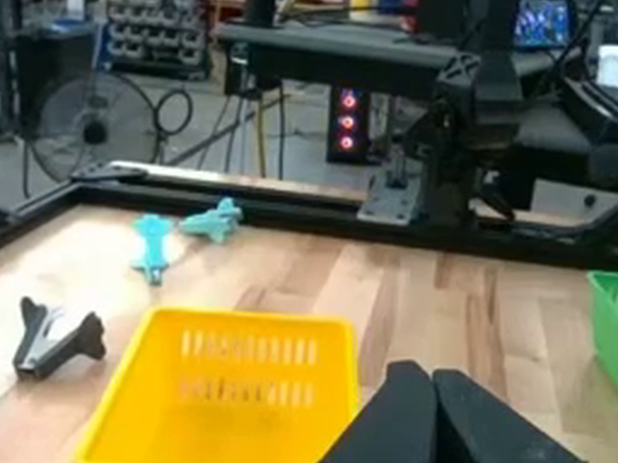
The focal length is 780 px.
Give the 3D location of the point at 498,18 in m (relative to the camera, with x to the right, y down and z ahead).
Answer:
(0.162, -0.182, 0.666)

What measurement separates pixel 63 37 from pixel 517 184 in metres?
2.972

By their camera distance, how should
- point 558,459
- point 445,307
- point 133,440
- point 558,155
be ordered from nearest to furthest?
point 558,459 < point 133,440 < point 445,307 < point 558,155

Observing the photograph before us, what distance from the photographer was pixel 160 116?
3472 mm

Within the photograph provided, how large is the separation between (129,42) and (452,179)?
3.229 m

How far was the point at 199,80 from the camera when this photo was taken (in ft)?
12.241

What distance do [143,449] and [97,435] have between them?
6.4cm

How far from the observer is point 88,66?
358.2 cm

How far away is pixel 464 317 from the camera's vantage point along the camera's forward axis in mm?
615

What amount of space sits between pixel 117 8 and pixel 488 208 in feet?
10.524

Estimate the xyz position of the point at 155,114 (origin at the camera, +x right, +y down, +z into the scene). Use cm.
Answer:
(-64.4, -49.4, 338.9)

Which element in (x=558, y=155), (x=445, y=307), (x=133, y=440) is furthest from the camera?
(x=558, y=155)

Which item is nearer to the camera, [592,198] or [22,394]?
[22,394]

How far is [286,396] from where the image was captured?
45.7 cm

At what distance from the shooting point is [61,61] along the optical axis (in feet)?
11.509

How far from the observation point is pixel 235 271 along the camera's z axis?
670 mm

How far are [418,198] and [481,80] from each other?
13.3cm

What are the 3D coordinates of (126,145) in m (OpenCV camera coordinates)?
(-0.768, -0.361, 3.392)

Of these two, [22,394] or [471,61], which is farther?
[471,61]

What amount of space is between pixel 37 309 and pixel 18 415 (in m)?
0.094

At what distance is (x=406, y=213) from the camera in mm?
779

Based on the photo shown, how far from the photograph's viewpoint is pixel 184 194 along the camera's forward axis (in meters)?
0.839

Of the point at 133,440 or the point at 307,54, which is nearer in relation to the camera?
the point at 133,440
